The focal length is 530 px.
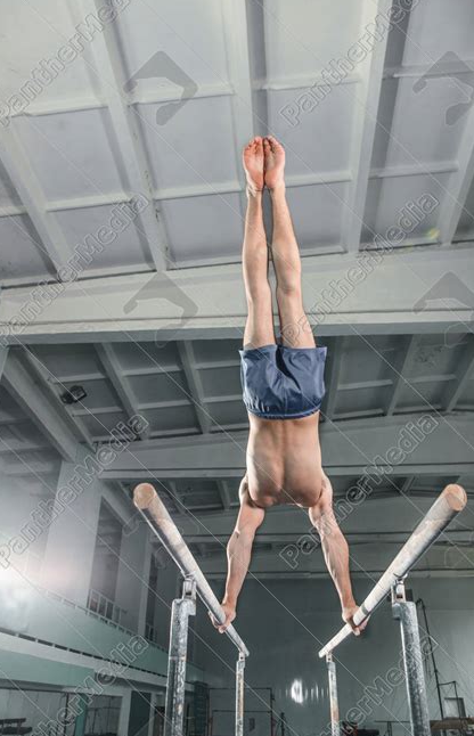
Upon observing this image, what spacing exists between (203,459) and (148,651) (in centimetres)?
608

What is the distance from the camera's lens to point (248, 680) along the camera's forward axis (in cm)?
1673

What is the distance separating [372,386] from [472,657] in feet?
34.9

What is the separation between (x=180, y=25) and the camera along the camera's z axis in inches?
191

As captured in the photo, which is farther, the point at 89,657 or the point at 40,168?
the point at 89,657

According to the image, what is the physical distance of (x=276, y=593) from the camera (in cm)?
1807

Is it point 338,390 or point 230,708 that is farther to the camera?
point 230,708

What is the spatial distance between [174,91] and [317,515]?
167 inches

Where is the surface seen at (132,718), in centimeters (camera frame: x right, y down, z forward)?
(-257, 864, 1310)

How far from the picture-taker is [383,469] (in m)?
10.5

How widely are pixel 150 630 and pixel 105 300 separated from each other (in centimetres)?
1278

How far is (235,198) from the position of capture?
6350mm

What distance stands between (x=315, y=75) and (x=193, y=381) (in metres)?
5.33

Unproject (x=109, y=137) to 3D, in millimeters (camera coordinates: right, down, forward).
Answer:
(-1336, -2427, 5625)

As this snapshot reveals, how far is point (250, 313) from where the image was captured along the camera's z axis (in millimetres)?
3555

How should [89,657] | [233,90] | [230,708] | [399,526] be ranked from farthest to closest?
[230,708] → [399,526] → [89,657] → [233,90]

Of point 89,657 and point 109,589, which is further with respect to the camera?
point 109,589

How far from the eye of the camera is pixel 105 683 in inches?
436

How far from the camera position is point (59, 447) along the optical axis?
10226mm

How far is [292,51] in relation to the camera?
5.09 m

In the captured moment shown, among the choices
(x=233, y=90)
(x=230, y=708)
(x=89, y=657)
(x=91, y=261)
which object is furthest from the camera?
(x=230, y=708)

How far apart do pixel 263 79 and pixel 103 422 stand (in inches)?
282

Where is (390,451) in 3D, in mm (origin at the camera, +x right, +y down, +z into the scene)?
(3073, 1680, 10604)
